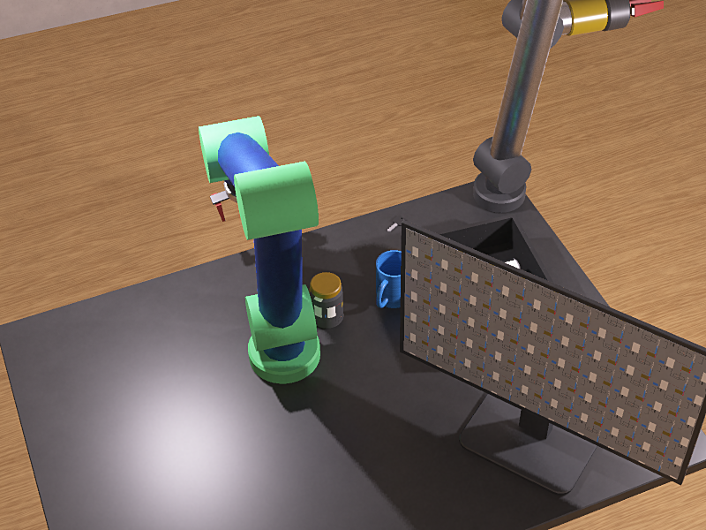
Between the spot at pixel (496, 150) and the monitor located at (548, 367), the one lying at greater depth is the spot at pixel (496, 150).
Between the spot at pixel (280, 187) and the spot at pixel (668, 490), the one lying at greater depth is the spot at pixel (668, 490).
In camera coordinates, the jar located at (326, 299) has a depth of 2.23m.
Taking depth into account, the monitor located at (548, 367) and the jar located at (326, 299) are 0.48m apart.
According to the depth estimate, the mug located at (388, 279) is 2.26m from the camera.
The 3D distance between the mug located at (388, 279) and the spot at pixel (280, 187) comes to 0.53m.
